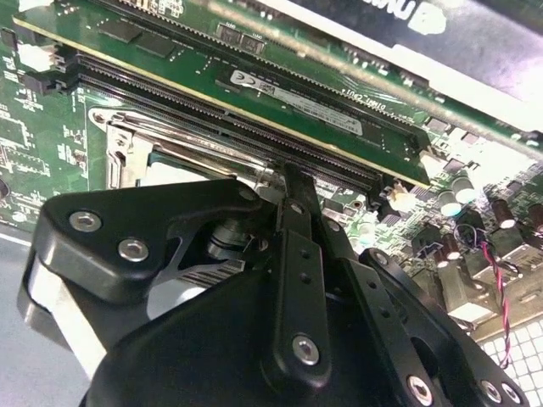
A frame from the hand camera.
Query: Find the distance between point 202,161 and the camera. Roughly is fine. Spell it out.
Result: one hundred fifty-four millimetres
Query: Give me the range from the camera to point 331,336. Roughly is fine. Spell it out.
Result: seventy-eight millimetres
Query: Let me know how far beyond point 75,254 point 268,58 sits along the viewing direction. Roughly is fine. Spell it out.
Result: fifty-eight millimetres
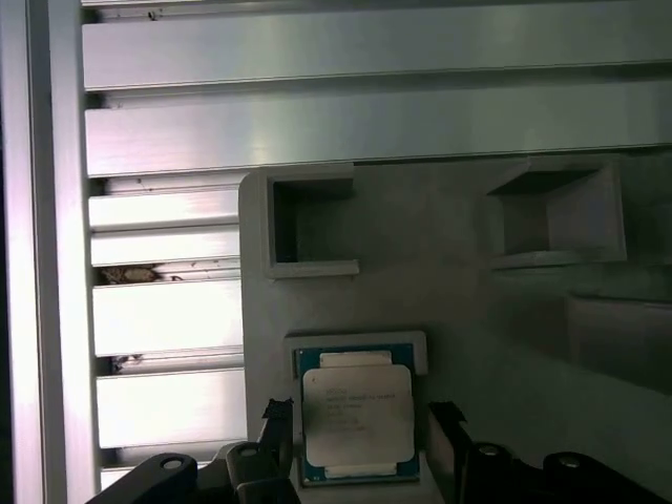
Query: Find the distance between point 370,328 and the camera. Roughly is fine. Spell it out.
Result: one hundred seventy-nine millimetres
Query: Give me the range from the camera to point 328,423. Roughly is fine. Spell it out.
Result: one hundred sixty-two millimetres
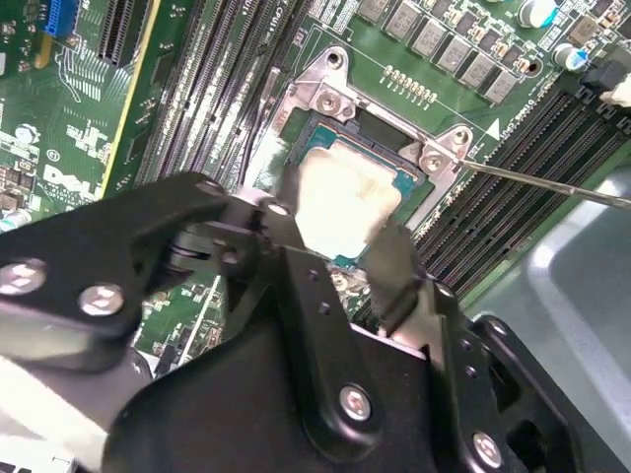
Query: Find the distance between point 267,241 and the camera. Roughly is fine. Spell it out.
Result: one hundred four millimetres
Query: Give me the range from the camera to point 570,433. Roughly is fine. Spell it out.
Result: eighty-five millimetres
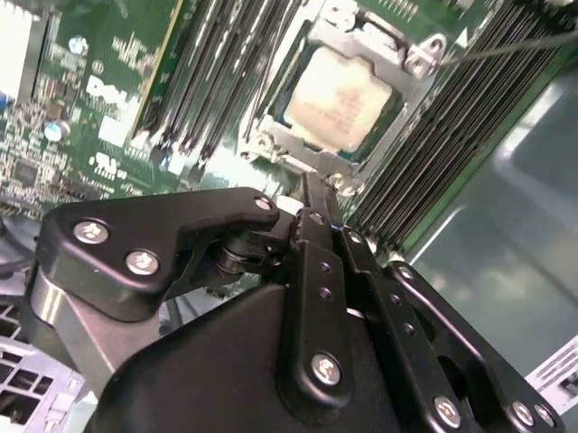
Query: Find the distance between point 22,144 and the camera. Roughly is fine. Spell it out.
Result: one hundred ninety millimetres
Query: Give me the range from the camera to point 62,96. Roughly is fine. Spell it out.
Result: one hundred seventy-eight millimetres
